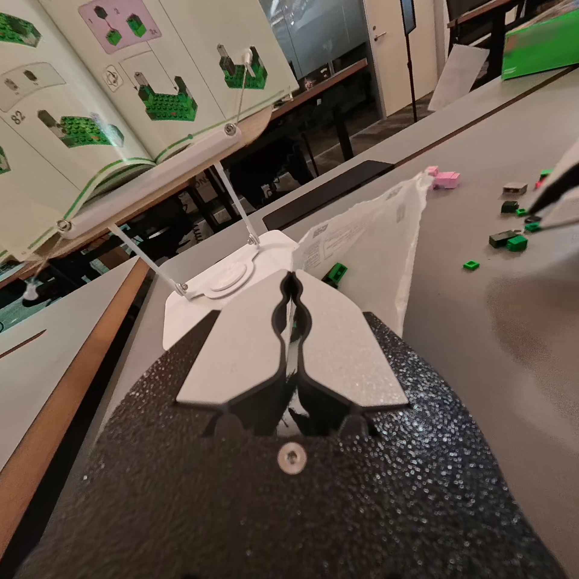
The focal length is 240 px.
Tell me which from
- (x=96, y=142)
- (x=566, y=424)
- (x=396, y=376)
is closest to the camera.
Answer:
(x=396, y=376)

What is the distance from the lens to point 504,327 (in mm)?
161

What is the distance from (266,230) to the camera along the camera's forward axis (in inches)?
18.40

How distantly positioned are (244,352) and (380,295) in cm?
10.7

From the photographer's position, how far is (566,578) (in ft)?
0.128

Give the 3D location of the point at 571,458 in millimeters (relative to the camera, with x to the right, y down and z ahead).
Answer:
(127, 76, 109)

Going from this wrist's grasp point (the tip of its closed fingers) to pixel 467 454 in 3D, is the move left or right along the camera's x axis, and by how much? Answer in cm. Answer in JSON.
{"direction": "right", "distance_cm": 3.9}

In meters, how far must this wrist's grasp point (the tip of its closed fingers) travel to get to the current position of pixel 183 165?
0.198

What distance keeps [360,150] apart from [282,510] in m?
3.576

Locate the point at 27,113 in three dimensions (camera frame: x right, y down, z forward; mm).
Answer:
(-208, -140, 193)

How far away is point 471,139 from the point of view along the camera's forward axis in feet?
1.245

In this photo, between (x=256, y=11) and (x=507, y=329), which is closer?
(x=507, y=329)

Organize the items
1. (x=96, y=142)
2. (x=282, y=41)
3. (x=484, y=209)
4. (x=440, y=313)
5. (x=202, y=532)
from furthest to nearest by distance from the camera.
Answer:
(x=282, y=41) → (x=484, y=209) → (x=96, y=142) → (x=440, y=313) → (x=202, y=532)

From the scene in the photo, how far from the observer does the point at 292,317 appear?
0.148m

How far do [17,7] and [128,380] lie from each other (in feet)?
1.145

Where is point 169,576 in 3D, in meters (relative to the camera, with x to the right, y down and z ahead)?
(-0.018, 0.043, 0.036)

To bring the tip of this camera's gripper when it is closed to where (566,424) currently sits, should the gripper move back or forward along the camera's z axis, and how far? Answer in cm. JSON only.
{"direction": "back", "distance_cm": 2.6}

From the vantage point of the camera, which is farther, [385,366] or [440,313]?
[440,313]

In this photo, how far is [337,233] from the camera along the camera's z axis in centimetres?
15.3

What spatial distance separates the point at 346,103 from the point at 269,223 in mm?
4055

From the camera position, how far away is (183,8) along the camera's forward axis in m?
0.242

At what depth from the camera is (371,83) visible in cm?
340.0

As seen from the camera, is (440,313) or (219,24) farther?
(219,24)

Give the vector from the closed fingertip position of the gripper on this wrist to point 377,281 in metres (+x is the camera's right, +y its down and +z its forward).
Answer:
(0.056, 0.004, 0.013)

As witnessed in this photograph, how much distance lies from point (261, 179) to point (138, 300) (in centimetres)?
156.1

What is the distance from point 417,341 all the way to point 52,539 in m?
0.193

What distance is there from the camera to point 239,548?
39mm
